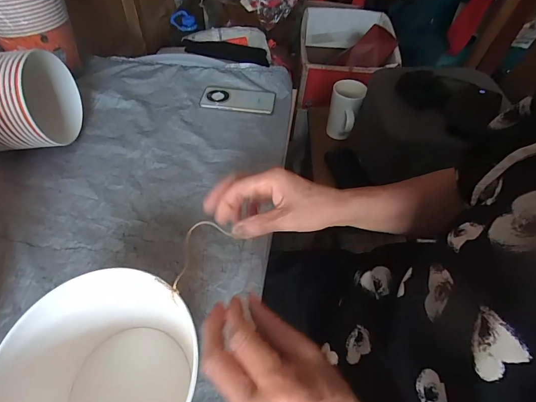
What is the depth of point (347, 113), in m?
0.823
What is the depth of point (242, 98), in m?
0.716
